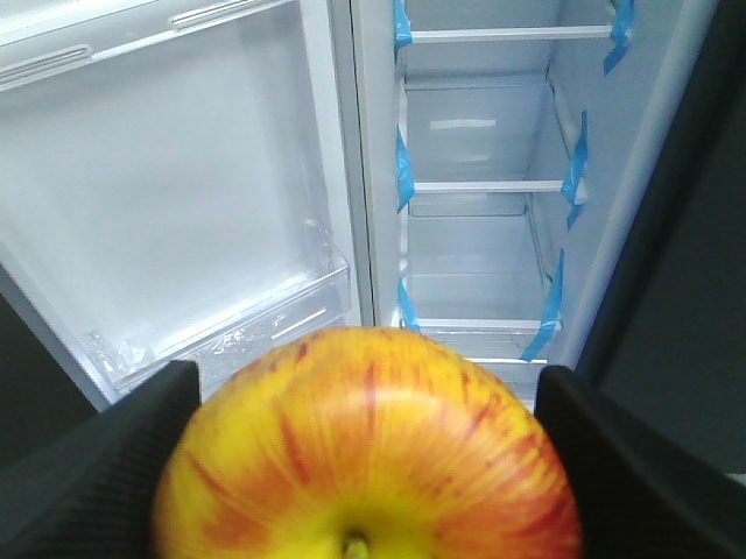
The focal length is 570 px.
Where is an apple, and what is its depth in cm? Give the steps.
Pixel: (367, 455)
Opposite edges: (178, 442), (550, 442)
Apparent size = 550 - 178 = 372 px
Physical size ≈ 6.1 cm
Distance = focal length · physical size / apparent size = 570 · 6.1 / 372 = 9.3 cm
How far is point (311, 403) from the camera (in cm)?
8.8
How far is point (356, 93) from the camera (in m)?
0.607
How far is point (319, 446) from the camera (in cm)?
8.6
